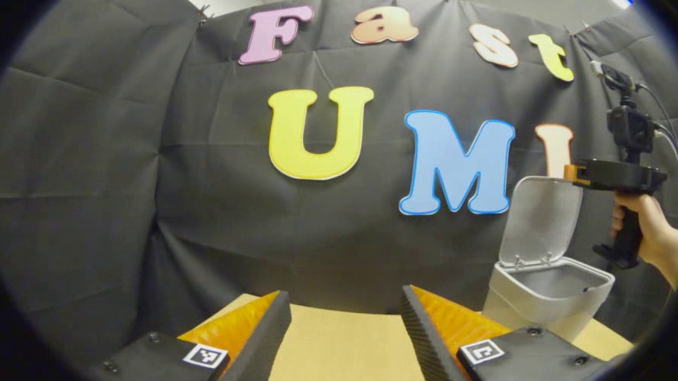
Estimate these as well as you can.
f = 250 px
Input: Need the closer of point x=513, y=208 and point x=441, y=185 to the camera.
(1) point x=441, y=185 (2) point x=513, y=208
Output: 2
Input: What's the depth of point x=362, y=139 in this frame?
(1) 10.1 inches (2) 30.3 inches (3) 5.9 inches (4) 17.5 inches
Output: 2
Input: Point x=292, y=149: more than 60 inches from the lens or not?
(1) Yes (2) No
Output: 2
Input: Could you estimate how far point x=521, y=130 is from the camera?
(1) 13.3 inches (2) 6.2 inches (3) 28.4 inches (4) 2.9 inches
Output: 3
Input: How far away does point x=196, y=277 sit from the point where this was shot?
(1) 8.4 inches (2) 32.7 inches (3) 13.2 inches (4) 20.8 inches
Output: 2
